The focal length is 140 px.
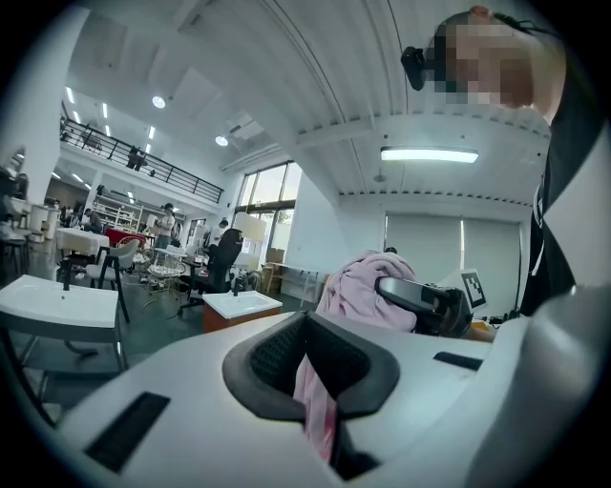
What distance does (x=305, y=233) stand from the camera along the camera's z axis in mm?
4048

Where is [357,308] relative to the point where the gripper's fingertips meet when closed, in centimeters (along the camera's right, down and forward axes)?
(6.4, 3.9, 7.0)

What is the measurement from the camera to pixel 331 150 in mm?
2126

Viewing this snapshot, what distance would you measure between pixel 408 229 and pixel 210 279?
3915 millimetres

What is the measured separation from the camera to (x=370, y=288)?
7.15 inches

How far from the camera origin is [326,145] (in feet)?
6.688

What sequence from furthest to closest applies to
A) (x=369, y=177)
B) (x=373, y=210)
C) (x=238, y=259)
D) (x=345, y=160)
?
(x=238, y=259), (x=373, y=210), (x=369, y=177), (x=345, y=160)

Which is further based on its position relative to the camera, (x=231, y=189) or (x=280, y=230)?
(x=231, y=189)

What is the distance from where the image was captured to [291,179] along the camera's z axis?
5.226m

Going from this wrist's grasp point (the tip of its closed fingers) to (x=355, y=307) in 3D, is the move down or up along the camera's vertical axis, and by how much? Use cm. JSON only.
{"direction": "down", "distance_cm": 3.8}

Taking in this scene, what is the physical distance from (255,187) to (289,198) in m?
2.333

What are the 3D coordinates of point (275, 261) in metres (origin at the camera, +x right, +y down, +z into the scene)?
(-0.820, 0.592, 4.037)

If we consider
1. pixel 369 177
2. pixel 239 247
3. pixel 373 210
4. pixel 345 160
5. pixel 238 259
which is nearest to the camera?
pixel 239 247

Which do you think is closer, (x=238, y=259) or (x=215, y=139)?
(x=238, y=259)

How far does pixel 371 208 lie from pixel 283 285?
10.043 ft

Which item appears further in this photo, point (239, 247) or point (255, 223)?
point (255, 223)

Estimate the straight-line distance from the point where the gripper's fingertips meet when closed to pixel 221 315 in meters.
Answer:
1.152

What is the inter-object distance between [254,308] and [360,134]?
2.225 meters

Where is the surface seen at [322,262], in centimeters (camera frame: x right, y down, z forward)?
(45.3, 55.4, 363.1)

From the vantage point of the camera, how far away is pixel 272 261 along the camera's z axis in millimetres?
4044

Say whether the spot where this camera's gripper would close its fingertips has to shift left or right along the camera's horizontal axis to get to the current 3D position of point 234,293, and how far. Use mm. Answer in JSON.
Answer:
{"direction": "left", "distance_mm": 703}

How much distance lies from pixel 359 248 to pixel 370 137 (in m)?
2.320

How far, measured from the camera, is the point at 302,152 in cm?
203.5

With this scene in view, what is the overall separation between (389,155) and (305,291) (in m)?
3.018

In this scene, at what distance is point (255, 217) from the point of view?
429.2 cm

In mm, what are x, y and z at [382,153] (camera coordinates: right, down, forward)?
(985, -1102, 1542)

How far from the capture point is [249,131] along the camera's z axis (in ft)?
15.265
